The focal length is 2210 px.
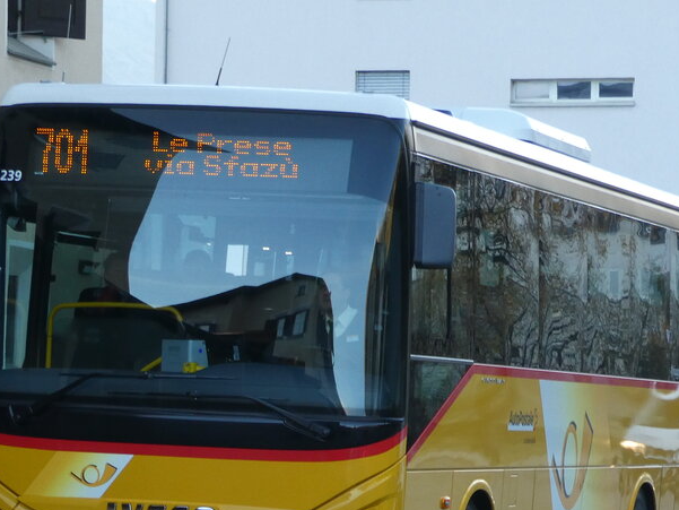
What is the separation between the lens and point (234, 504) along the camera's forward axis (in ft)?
38.5

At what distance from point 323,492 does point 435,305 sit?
1.44 m

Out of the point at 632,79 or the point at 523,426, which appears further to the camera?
the point at 632,79

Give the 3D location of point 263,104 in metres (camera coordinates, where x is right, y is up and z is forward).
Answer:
(-0.42, 0.82, 12.14)

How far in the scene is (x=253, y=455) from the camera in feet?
38.4

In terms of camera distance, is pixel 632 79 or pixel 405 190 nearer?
pixel 405 190

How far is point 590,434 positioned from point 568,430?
555 millimetres

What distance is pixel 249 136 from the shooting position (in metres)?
12.1

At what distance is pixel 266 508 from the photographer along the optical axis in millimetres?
11706

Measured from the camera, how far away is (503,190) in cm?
1396

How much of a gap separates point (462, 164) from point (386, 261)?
58.1 inches

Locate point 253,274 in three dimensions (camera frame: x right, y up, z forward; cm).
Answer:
(-46, -10, 1185)

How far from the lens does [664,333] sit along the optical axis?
17.7 meters

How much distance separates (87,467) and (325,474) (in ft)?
4.30

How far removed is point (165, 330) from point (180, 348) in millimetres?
126

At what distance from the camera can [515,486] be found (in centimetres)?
1409

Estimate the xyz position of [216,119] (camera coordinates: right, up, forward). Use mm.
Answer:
(-677, 744, 12159)

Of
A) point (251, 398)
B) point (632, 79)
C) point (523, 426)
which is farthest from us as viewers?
point (632, 79)

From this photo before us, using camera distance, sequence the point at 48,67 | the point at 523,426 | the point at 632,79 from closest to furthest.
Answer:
the point at 523,426 < the point at 48,67 < the point at 632,79

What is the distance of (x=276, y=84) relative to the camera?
4854 cm

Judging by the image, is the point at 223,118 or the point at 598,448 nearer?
the point at 223,118

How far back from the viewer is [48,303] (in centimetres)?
1202

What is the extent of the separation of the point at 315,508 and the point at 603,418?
4782mm
